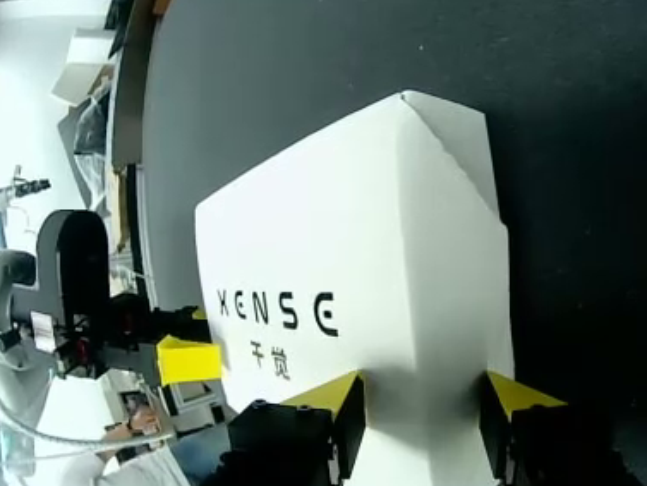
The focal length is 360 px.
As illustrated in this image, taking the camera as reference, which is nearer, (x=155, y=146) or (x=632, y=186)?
(x=632, y=186)

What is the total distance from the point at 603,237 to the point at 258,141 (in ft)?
0.730

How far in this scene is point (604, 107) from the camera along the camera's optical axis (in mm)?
78

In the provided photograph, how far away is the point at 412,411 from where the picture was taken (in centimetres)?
9.2

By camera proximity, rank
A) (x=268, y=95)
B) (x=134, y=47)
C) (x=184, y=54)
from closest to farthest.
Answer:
(x=268, y=95) < (x=184, y=54) < (x=134, y=47)

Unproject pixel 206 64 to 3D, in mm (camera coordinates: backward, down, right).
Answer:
(-350, -190, -139)

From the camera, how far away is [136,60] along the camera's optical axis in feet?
5.331

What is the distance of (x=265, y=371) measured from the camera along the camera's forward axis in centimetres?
16.5

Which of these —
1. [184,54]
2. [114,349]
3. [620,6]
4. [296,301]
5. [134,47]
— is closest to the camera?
[620,6]

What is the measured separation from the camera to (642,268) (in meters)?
0.074

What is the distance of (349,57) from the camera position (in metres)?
0.167

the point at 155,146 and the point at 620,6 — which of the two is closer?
the point at 620,6

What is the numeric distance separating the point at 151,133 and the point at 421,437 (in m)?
0.716

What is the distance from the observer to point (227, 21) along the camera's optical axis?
0.306 meters

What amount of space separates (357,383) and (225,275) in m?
0.112

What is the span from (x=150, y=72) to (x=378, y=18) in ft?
6.760

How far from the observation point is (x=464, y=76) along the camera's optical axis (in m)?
0.117

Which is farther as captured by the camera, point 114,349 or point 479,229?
point 114,349

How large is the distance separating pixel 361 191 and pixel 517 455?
79 millimetres

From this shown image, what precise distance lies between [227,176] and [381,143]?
0.754 ft

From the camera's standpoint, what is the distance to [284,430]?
7.5cm

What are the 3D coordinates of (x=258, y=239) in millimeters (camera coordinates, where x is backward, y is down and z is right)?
(-155, -1, -28)

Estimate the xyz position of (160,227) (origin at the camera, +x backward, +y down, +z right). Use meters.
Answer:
(-0.580, -0.025, -0.285)
